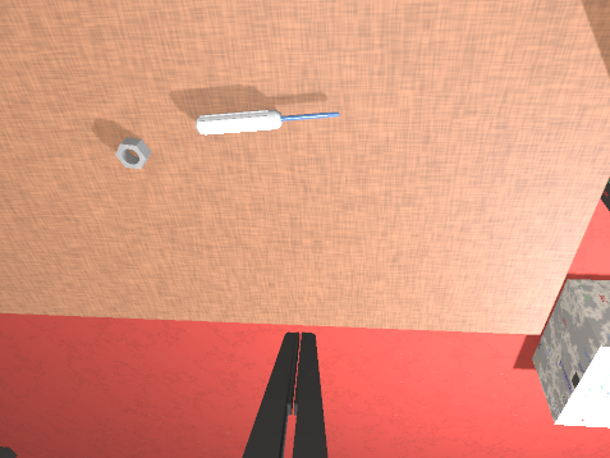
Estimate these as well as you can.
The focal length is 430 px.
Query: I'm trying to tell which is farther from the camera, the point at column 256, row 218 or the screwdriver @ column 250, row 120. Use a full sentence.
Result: Of the point at column 256, row 218 and the screwdriver @ column 250, row 120, the more remote from the camera is the point at column 256, row 218.
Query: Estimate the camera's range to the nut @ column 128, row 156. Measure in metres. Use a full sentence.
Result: The range from the camera to the nut @ column 128, row 156 is 0.424m.
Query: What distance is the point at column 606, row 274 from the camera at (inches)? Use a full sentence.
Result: The distance between the lens and the point at column 606, row 274 is 49.7in.
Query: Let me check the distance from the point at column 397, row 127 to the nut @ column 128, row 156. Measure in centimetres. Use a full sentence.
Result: The direct distance between the point at column 397, row 127 and the nut @ column 128, row 156 works out to 25.7cm.
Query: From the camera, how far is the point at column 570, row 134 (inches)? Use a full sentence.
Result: The range from the camera to the point at column 570, row 134 is 14.3in.
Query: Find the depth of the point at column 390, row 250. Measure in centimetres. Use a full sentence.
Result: From the lens, the point at column 390, row 250 is about 47.1cm away.
